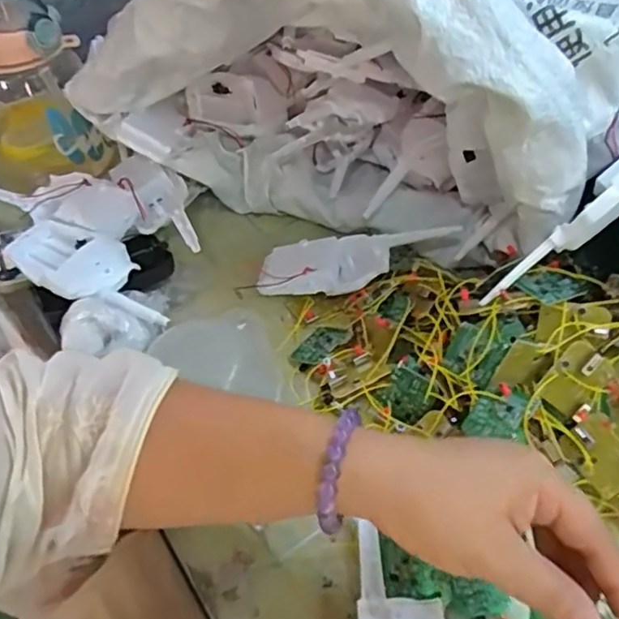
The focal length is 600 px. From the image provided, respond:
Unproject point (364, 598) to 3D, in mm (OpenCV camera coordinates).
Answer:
(30, 156, 329)

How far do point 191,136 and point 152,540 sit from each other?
36.1cm

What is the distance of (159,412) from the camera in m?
0.31

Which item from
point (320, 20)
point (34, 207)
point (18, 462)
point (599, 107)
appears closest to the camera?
point (18, 462)

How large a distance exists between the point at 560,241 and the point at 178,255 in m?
0.33

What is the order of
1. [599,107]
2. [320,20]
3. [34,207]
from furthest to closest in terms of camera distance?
[34,207], [320,20], [599,107]

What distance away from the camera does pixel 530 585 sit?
0.26 meters

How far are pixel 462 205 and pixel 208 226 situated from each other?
234 millimetres

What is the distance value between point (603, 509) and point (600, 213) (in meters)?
0.18

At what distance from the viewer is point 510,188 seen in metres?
0.38

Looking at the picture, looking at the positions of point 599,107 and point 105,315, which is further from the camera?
point 105,315

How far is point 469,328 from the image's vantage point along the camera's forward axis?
0.39 m

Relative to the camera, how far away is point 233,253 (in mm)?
545

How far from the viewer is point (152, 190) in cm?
54.0

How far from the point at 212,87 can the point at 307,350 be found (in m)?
0.29

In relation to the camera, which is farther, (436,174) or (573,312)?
(436,174)

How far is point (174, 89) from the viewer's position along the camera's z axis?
511mm

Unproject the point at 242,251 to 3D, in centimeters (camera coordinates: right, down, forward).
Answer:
(-6.2, -5.3, 54.4)

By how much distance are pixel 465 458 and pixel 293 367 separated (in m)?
0.20

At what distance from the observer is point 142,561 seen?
0.49 m

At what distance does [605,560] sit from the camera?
25.8 centimetres

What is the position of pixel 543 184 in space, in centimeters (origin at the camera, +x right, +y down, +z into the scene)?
(14.5, -7.8, 36.7)
